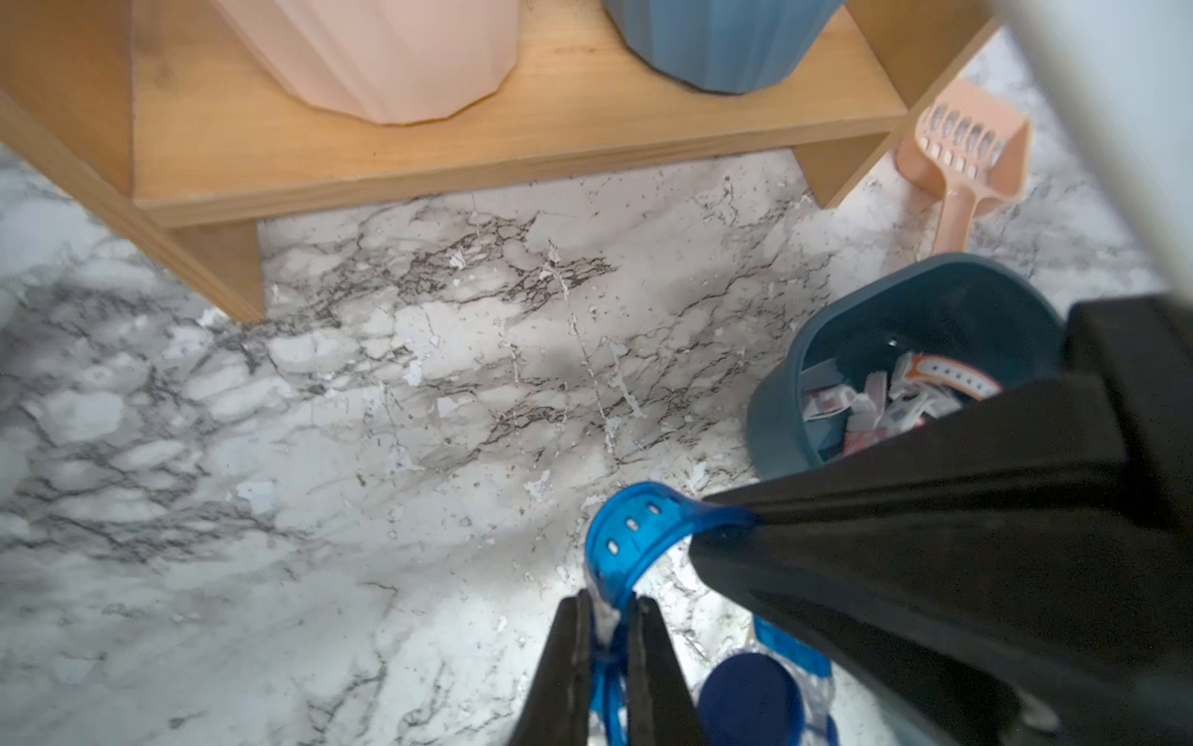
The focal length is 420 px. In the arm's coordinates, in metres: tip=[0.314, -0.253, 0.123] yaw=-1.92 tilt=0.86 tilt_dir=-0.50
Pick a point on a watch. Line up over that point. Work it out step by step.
Watch: at (635, 523)
Where the gripper would land: (602, 616)
Offset right in the image ≈ 0.006 m
Offset up in the image ≈ 0.018 m
Image right, in the arm's axes = (cos(yaw), sin(yaw)) = (cos(-1.92), sin(-1.92)) = (-0.342, -0.940)
Image up, in the arm's axes = (-sin(yaw), cos(yaw)) = (0.940, -0.342)
Move = offset right * image right + offset up * image up = 0.006 * (-0.342, -0.940) + 0.018 * (0.940, -0.342) = (0.015, -0.012) m
New position = tip + move = (0.314, -0.253) + (0.015, -0.012) = (0.329, -0.265) m
Length of the move = sqrt(0.015^2 + (-0.012)^2) = 0.019 m
Lined up before the move (within 0.02 m)? 0.019 < 0.02, so yes
